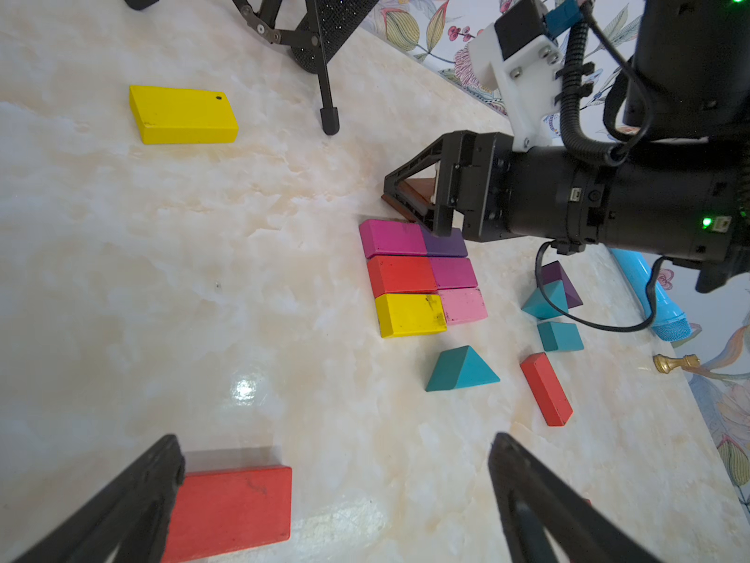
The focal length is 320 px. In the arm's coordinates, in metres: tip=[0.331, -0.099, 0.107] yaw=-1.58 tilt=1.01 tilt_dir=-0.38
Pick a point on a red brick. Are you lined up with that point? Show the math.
Red brick: at (233, 507)
Going straight down, the gripper lands at: (246, 445)
Error right in the picture ≈ -0.007 m
Error up in the picture ≈ -0.025 m
Picture right, in the arm's axes = (cos(yaw), sin(yaw)) = (cos(-1.58), sin(-1.58)) = (-0.009, -1.000)
Picture up, in the arm's axes = (-sin(yaw), cos(yaw)) = (1.000, -0.009)
Move = error right * picture right + error up * picture up = -0.007 * (-0.009, -1.000) + (-0.025) * (1.000, -0.009) = (-0.025, 0.007) m
New position = tip + move = (0.331, -0.099) + (-0.025, 0.007) = (0.306, -0.092) m
Distance to move = sqrt((-0.025)^2 + 0.007^2) = 0.026 m
Lined up (within 0.02 m)? 0.026 >= 0.02, so no
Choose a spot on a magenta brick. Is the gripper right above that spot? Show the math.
Magenta brick: at (392, 238)
Going straight down, the gripper lands at: (246, 445)
Error right in the picture ≈ 0.101 m
Error up in the picture ≈ 0.144 m
Picture right, in the arm's axes = (cos(yaw), sin(yaw)) = (cos(-1.58), sin(-1.58)) = (-0.009, -1.000)
Picture up, in the arm's axes = (-sin(yaw), cos(yaw)) = (1.000, -0.009)
Move = error right * picture right + error up * picture up = 0.101 * (-0.009, -1.000) + 0.144 * (1.000, -0.009) = (0.143, -0.102) m
New position = tip + move = (0.331, -0.099) + (0.143, -0.102) = (0.474, -0.201) m
Distance to move = sqrt(0.143^2 + (-0.102)^2) = 0.176 m
Lined up (within 0.02 m)? 0.176 >= 0.02, so no
